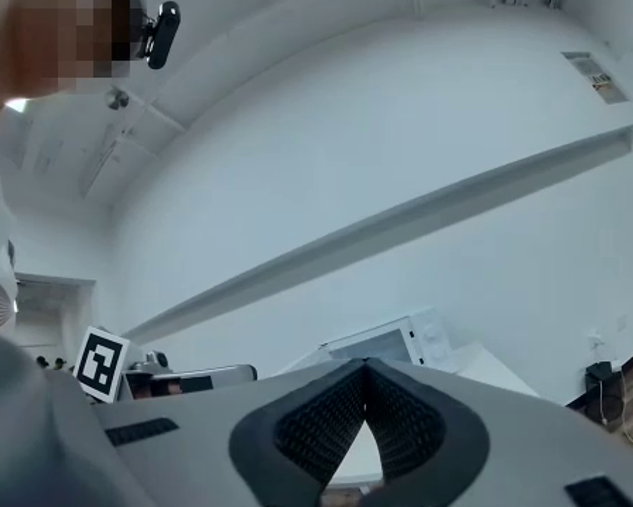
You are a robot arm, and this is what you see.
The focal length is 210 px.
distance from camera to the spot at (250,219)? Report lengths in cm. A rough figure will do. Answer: 130
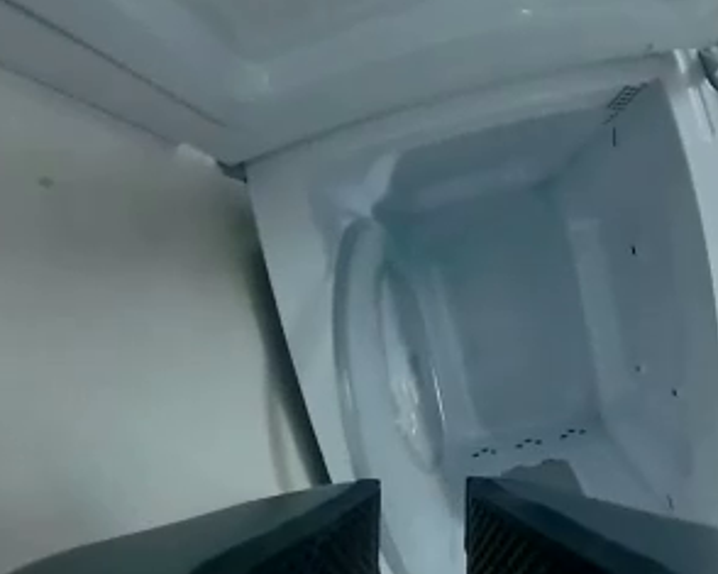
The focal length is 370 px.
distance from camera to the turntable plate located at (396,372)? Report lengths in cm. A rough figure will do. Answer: 27
